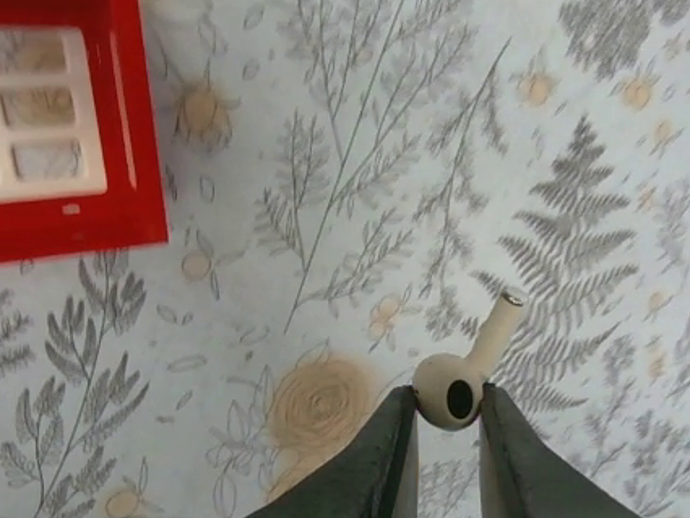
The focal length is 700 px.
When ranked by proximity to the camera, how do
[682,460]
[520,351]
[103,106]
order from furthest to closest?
1. [682,460]
2. [520,351]
3. [103,106]

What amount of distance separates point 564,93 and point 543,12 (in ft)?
0.111

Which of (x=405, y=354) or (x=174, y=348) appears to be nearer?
(x=174, y=348)

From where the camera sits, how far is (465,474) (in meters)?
0.322

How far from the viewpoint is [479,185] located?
282 mm

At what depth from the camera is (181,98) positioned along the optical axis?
0.742ft

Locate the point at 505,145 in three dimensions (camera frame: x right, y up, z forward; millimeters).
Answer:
(65, 46, 281)

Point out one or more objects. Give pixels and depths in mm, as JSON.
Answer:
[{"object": "cream earbud", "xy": [458, 393], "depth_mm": 134}]

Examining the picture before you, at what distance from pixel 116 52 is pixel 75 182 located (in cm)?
4.6

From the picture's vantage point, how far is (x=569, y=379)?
1.101ft

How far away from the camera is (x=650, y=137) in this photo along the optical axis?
31.5cm

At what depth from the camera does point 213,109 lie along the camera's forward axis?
0.231 meters

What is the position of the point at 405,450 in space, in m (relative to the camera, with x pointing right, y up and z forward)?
(0.010, -0.032, 0.114)

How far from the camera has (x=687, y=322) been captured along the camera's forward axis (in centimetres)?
36.6

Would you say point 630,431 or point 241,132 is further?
point 630,431

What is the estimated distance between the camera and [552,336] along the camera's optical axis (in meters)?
0.323

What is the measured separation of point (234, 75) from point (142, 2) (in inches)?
1.25

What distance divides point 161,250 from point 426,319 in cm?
10.8
